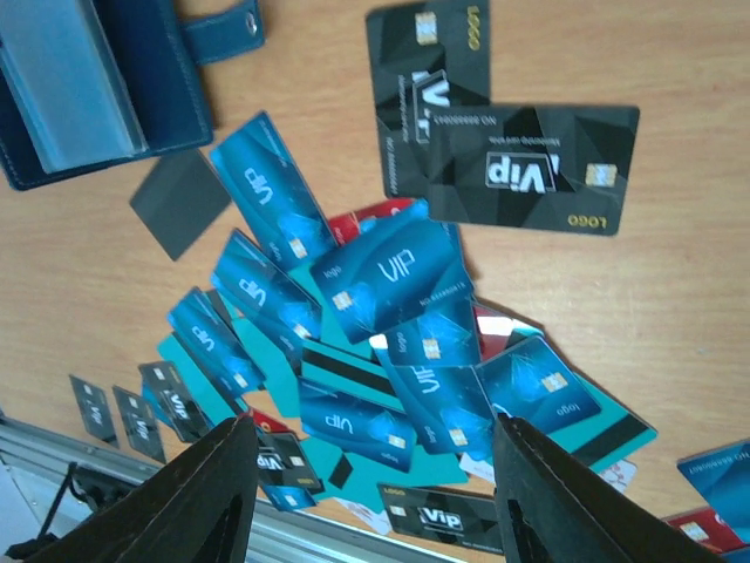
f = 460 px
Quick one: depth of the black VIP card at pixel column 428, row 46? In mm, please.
roughly 199 millimeters

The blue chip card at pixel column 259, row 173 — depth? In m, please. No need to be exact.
roughly 0.27 meters

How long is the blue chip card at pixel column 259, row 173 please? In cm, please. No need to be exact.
roughly 8 centimeters

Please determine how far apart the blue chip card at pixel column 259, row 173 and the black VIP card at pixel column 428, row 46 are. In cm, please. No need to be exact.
roughly 12 centimeters

